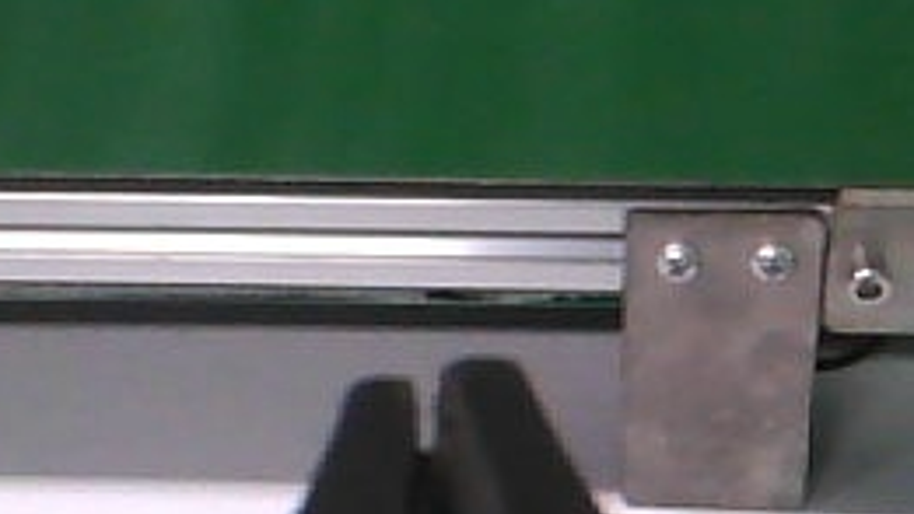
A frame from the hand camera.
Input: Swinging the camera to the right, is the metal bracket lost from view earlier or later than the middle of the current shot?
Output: later
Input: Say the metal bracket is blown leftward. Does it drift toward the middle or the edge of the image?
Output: the middle
